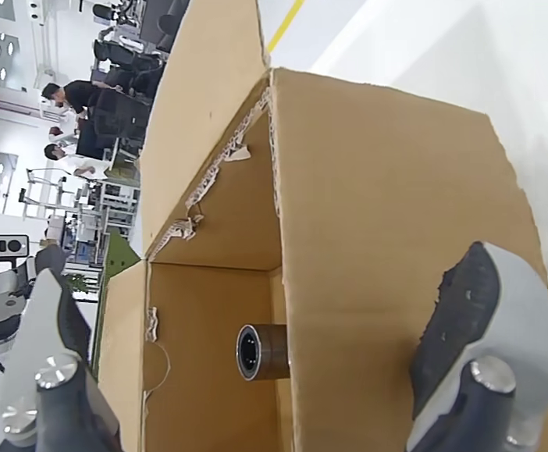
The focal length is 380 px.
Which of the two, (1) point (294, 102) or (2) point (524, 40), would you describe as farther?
(2) point (524, 40)

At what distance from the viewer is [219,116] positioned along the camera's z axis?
210 mm

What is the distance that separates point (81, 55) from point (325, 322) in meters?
7.015

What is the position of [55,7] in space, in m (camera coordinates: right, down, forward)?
(-3.314, -3.296, 5.546)

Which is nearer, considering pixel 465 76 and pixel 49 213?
pixel 465 76

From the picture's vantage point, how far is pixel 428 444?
66mm

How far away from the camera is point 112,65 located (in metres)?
3.936

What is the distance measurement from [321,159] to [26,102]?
25.260 ft

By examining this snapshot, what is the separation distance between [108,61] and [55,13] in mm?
2657

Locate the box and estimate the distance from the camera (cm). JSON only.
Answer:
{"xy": [394, 162], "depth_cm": 15.6}

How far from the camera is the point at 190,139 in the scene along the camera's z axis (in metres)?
0.253

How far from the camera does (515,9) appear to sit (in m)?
0.229

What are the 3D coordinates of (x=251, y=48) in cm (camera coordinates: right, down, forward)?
(-1.2, -8.4, 17.8)

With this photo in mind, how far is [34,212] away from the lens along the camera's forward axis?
5.718 m

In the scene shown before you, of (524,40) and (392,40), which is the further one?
(392,40)

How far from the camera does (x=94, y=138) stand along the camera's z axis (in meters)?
4.094

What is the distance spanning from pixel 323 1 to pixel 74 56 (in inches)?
221.18

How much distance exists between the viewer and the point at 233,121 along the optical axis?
0.197m
